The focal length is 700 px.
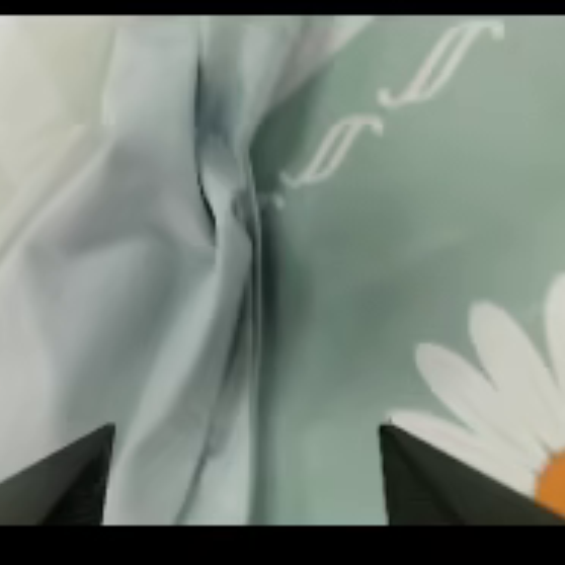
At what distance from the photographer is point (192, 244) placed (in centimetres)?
23.2

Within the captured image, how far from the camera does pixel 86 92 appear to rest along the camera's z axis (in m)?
0.239

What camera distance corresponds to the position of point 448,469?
16.1 cm

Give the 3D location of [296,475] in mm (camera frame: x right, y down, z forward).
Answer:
(5, 65, 233)

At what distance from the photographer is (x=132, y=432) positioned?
26.1cm

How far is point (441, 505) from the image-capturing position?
0.501 feet

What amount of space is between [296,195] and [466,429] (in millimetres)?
83

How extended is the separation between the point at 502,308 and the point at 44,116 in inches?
6.73

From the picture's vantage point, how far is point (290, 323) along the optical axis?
22.2 centimetres

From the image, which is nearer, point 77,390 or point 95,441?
point 95,441

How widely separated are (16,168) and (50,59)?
0.044 metres

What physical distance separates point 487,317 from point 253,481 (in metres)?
0.103

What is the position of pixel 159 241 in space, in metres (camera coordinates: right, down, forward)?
(-0.042, -0.014, 0.237)

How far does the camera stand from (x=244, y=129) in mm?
211

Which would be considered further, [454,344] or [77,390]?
[77,390]

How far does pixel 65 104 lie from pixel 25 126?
21 millimetres

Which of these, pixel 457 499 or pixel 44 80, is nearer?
pixel 457 499

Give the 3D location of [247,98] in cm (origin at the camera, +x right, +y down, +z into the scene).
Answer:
(-1.0, -5.4, 20.7)

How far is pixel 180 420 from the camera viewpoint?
25.1 cm

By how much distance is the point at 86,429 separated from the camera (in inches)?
10.82
